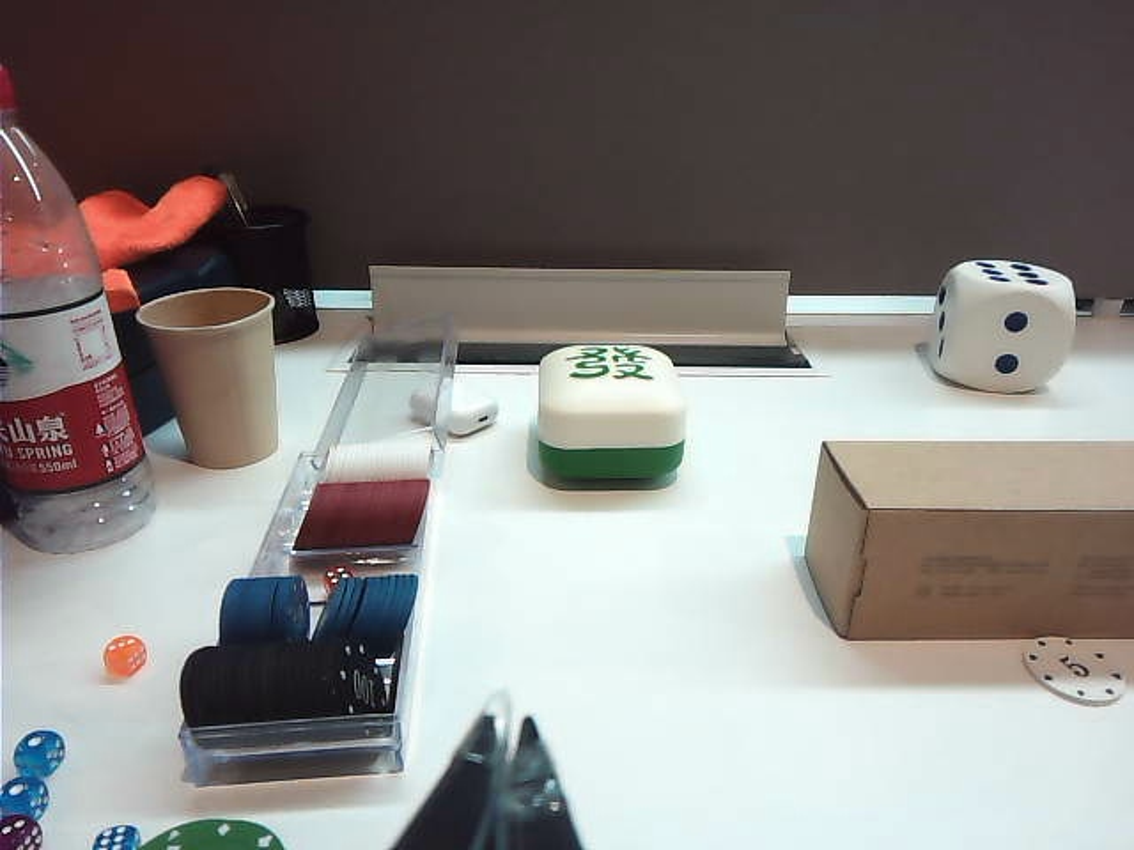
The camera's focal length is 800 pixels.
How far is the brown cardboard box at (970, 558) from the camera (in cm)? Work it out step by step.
Actual size ≈ 8.9 cm
Opposite edges: (970, 443), (970, 638)
Size in the image = 638 − 443 = 195 px
Distance from the camera = focal length × actual size / size in the image = 800 × 8.9 / 195 = 36.5 cm
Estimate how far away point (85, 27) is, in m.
0.639
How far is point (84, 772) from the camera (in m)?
0.290
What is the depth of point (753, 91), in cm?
66.2
